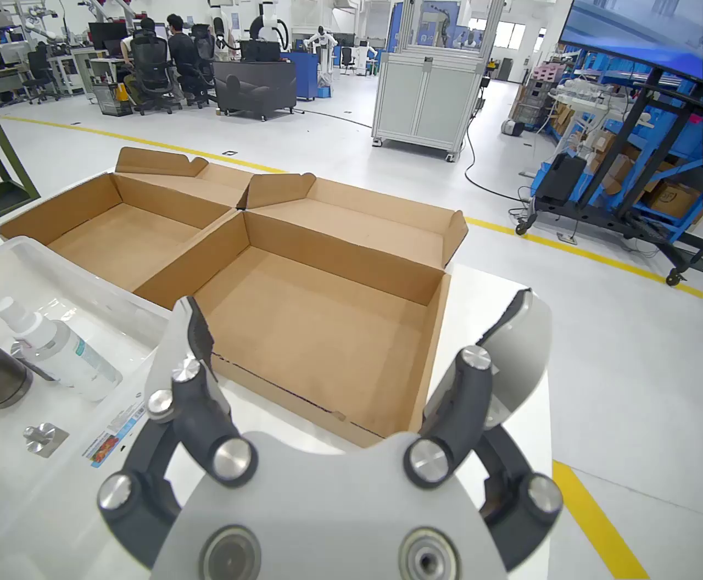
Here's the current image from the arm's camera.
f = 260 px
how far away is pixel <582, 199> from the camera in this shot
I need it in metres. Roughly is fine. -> 1.6
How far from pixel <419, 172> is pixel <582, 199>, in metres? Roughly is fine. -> 1.2
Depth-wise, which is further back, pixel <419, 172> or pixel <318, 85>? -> pixel <318, 85>
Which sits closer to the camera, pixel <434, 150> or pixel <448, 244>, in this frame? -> pixel <448, 244>
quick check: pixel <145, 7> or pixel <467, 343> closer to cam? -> pixel <467, 343>
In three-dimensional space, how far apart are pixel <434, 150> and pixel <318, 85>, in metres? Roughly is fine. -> 2.7
